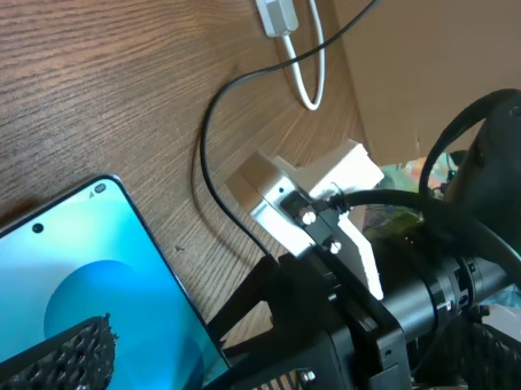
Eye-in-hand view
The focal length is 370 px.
Q1. The phone within 20 centimetres of the fingers' ends? Return JSON.
A1. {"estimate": true}

